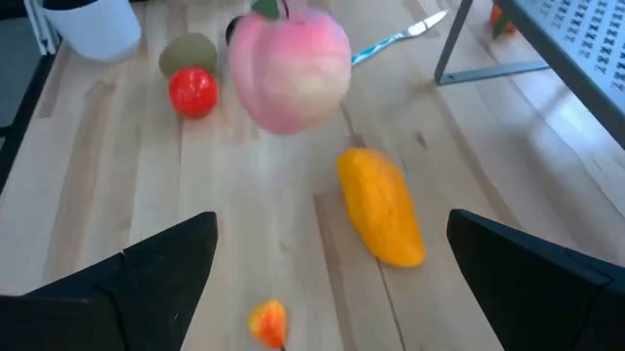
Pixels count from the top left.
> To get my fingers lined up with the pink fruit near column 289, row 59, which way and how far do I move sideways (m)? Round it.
Left 0.02 metres.
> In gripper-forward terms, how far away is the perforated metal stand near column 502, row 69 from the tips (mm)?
Approx. 321 millimetres.
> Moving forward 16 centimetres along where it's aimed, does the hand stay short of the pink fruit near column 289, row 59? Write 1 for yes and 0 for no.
0
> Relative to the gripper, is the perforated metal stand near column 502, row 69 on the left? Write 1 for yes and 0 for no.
0
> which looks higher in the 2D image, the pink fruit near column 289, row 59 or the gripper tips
The pink fruit near column 289, row 59.
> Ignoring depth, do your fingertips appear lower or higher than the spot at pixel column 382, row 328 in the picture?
Higher.
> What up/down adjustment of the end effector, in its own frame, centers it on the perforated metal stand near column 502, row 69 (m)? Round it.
Up 0.04 metres.
